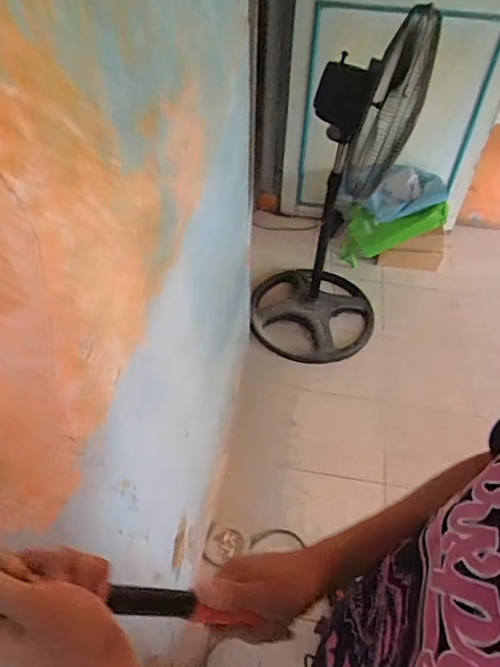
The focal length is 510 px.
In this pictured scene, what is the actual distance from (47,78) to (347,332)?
178.0 cm

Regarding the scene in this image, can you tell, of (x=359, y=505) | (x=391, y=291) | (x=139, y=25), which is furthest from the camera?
(x=391, y=291)

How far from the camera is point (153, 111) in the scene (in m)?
0.587

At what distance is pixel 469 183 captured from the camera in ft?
7.530

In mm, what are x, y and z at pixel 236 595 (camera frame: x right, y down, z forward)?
(-10, 205, 401)

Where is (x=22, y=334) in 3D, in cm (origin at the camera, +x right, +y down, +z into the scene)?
(-16.4, 0.0, 36.9)

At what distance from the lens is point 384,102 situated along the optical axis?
1567mm

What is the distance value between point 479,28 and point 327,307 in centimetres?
105.9

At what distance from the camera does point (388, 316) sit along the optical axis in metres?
2.103

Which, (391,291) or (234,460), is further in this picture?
(391,291)

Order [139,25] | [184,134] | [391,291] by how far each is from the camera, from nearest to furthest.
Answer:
[139,25] → [184,134] → [391,291]

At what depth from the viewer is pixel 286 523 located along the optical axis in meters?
1.505

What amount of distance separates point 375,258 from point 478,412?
82.9 centimetres

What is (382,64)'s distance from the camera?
1.459 m

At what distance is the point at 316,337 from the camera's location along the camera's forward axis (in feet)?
6.629

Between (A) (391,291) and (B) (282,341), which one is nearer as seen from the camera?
(B) (282,341)

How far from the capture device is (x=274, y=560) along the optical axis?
0.438m

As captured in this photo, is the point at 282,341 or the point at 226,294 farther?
the point at 282,341

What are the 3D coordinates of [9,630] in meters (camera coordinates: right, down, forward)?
(-0.134, 0.165, 0.286)

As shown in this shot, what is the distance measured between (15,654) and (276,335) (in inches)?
67.36

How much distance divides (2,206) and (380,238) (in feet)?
6.691

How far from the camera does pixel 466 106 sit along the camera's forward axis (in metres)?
1.984

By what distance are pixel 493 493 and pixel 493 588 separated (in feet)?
0.175
